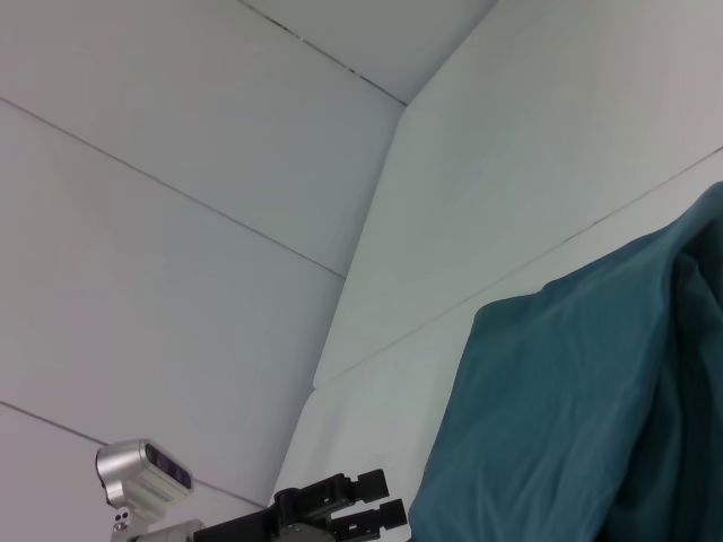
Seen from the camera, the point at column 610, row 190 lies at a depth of fifty-three centimetres.
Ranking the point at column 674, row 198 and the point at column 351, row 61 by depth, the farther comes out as the point at column 351, row 61.
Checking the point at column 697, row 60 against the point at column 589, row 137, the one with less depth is the point at column 697, row 60.
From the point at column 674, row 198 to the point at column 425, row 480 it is twenty-nine centimetres.
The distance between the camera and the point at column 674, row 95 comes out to fifty-one centimetres.
